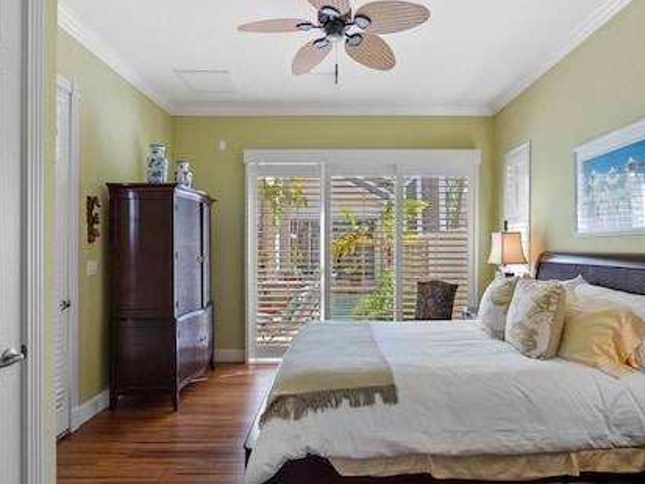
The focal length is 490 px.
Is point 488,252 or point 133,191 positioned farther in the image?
point 488,252

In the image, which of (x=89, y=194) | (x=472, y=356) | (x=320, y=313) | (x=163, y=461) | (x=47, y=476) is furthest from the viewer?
(x=320, y=313)

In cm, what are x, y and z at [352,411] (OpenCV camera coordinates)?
(13, 74, 211)

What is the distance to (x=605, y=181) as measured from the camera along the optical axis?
310cm

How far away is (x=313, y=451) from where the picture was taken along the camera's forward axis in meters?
2.08

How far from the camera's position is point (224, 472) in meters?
2.76

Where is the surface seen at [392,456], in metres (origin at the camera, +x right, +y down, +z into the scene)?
(0.31, 0.93, 2.10)

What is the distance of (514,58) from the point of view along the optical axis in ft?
13.1

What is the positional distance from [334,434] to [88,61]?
10.5 feet

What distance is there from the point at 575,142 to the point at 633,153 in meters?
0.75

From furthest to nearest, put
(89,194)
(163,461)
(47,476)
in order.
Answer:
(89,194)
(163,461)
(47,476)

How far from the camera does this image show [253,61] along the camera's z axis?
161 inches

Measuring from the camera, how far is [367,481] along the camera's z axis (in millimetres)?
2134

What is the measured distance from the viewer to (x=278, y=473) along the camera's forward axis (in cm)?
215

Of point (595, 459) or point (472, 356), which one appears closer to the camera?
point (595, 459)

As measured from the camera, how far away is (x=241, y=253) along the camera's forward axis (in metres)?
5.37

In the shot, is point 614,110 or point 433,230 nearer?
point 614,110

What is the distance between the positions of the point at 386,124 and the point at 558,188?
6.87ft

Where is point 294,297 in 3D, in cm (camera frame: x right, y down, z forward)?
(-30, 60, 527)

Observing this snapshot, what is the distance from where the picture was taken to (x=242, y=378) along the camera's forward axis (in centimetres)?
468

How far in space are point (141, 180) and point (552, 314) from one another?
380 centimetres

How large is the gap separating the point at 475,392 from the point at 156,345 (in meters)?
2.62

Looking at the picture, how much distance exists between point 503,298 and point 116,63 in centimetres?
348
